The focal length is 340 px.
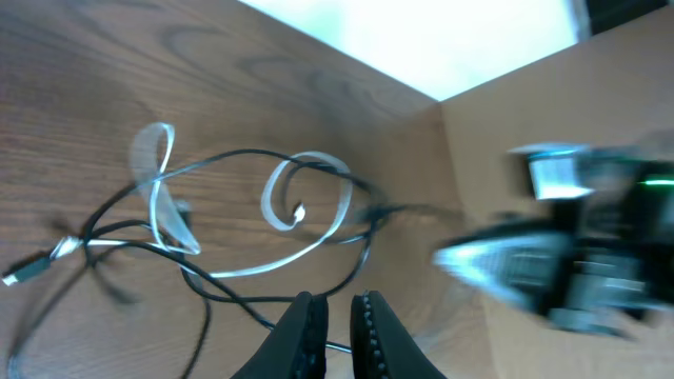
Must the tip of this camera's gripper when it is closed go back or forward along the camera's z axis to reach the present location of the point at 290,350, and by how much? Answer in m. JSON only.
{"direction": "back", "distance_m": 0.032}

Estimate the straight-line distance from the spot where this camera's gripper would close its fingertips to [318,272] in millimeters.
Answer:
405

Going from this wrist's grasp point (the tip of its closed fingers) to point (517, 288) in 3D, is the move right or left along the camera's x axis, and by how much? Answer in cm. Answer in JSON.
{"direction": "right", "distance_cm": 13.4}

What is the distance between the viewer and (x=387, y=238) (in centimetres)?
64.3

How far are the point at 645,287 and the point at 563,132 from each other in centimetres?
67.1

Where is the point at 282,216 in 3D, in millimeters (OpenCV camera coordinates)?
(-77, 36, 464)

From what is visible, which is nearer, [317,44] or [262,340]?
[262,340]

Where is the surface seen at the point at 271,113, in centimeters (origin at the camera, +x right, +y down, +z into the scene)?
(-9.8, -11.0, 49.2)

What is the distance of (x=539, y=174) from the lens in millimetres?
264

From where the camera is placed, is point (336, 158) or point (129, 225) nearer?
point (129, 225)

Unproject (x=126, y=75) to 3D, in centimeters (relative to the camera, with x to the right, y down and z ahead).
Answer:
(-21.9, -11.8, 34.9)

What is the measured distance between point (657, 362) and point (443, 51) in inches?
30.94

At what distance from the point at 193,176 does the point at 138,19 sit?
7.15 inches

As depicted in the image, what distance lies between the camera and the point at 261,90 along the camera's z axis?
1.599 ft

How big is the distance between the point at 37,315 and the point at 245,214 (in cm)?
21.0

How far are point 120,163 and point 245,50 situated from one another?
24.6cm

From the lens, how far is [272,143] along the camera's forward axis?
1.575ft

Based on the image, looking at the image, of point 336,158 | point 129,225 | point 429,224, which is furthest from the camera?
point 429,224

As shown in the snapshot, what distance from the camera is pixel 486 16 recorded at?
0.642 m

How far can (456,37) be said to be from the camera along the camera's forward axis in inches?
27.39

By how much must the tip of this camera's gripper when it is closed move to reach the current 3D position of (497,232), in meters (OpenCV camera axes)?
(0.125, -0.001, 0.173)

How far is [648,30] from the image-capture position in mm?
713

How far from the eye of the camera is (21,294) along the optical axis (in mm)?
255

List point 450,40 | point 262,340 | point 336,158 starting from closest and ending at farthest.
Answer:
point 262,340, point 336,158, point 450,40

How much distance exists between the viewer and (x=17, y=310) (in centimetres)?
25.1

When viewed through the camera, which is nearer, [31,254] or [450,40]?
[31,254]
